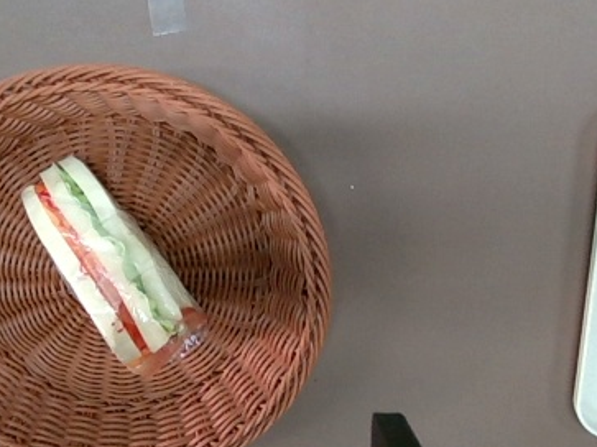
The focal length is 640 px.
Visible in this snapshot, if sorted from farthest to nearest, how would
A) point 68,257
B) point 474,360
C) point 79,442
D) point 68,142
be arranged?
1. point 474,360
2. point 79,442
3. point 68,142
4. point 68,257

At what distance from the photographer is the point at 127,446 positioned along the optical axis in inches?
18.21

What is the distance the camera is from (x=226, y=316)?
1.540ft

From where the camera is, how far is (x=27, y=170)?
1.390 feet

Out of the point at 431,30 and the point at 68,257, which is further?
the point at 431,30

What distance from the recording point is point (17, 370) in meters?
0.467

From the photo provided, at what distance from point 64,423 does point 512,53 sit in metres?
0.414

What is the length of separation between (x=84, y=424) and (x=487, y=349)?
0.309 metres

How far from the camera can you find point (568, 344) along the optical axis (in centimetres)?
51.0

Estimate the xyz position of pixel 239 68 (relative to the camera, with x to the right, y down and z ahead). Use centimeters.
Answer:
(-4.1, -10.7, 43.3)

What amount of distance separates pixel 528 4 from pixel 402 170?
13.8cm

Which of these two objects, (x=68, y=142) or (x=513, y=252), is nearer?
(x=68, y=142)

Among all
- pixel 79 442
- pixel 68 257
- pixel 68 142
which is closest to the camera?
pixel 68 257

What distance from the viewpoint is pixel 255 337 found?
1.539 feet

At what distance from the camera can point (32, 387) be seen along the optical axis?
1.531 feet

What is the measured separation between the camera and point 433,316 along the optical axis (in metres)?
0.495

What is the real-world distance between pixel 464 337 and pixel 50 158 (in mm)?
332

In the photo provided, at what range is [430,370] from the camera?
0.508 metres

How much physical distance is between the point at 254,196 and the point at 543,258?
219 millimetres

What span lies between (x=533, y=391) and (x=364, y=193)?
0.209 metres

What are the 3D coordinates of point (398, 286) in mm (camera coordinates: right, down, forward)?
(73, 46, 487)

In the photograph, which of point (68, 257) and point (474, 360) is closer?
point (68, 257)

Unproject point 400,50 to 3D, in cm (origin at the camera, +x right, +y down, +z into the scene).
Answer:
(6.8, -11.9, 43.9)
